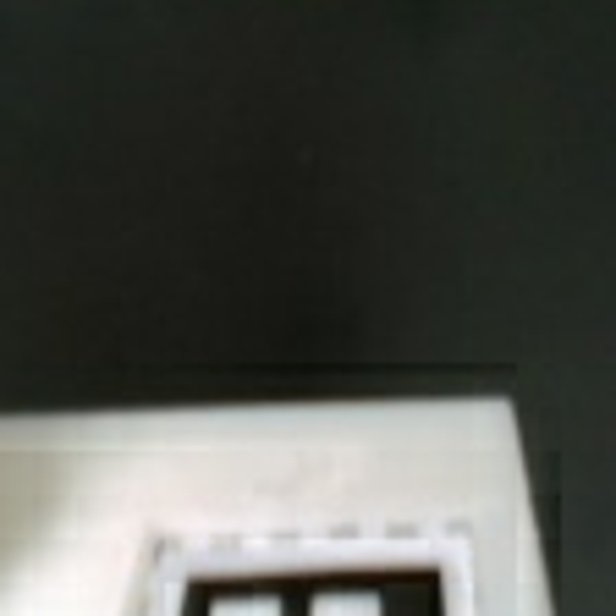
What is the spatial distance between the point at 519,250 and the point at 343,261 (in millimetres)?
27

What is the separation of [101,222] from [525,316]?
6.5 centimetres

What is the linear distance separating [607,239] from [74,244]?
0.081m

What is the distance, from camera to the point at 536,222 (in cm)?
12.9

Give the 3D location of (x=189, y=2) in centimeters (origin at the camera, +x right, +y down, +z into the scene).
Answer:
(-1.7, -2.4, 12.7)

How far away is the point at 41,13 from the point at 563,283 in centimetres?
8.0

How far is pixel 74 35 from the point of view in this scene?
129 mm

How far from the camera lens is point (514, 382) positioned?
0.134 m

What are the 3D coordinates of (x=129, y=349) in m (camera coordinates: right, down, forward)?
(-0.027, 0.004, 0.137)

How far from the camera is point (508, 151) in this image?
0.418 ft

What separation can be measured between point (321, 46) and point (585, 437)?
0.178 feet

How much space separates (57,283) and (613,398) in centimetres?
8.7

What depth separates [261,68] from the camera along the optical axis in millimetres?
128

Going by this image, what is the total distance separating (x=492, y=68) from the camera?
126 millimetres

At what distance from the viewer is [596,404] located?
13.4 cm

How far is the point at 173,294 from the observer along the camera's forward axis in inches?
5.33

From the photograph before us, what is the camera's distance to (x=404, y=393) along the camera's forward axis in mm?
136

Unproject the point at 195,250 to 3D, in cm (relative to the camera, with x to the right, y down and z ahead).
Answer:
(-1.7, -0.5, 13.4)
